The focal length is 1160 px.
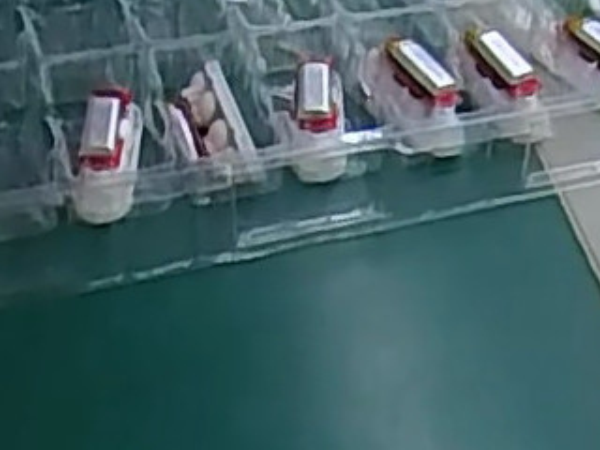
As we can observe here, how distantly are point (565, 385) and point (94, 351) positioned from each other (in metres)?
0.163

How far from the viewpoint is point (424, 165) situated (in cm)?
46.5

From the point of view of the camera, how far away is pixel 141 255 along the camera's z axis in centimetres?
42.2

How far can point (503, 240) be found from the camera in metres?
0.453

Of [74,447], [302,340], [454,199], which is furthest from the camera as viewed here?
[454,199]

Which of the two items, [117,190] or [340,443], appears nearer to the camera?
[340,443]

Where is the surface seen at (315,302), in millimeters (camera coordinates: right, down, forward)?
(6, 28, 428)

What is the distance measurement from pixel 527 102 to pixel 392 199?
0.238 feet

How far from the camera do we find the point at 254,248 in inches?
17.08

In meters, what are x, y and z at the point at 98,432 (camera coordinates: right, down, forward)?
(-0.065, 0.067, 0.383)

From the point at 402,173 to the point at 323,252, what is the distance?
0.050 m

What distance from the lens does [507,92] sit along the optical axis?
1.576 ft

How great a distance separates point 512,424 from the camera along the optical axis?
39.7 cm

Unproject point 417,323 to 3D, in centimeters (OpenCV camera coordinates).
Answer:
(4.2, 3.5, 42.1)

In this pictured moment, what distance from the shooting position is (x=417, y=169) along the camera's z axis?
466 mm

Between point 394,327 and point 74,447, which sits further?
point 394,327

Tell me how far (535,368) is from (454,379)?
0.098ft

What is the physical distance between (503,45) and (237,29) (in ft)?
0.371

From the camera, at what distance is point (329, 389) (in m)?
0.403

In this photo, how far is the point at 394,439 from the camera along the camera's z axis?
390 mm

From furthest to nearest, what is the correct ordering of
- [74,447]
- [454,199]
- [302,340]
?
[454,199] → [302,340] → [74,447]

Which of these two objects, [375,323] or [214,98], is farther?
[214,98]
